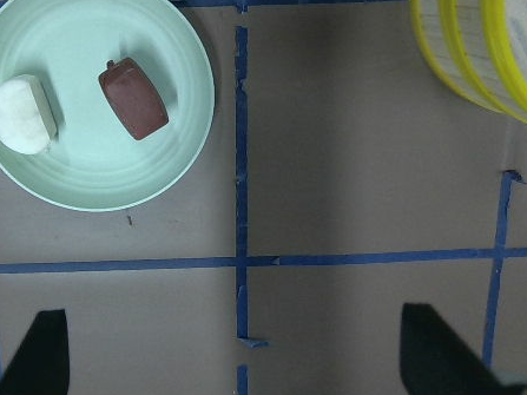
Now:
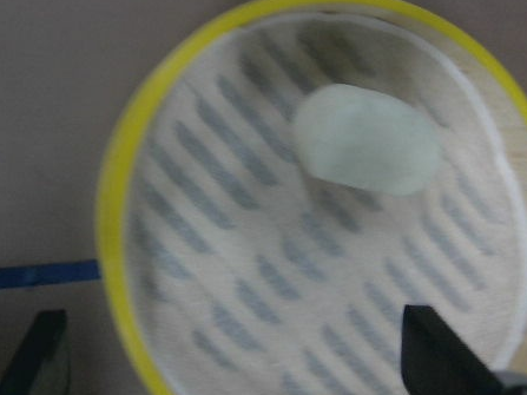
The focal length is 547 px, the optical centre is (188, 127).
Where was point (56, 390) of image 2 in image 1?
on the gripper
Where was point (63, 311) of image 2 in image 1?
on the gripper
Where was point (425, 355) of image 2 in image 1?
on the gripper
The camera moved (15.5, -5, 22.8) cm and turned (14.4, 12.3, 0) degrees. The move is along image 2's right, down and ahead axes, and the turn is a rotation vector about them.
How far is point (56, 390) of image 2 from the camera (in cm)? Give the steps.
Match in image 1: it moves with the camera, so can't triangulate
Depth by eye ≈ 13.4 cm
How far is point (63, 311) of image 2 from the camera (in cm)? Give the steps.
Match in image 1: it moves with the camera, so can't triangulate
Depth by eye ≈ 14.5 cm
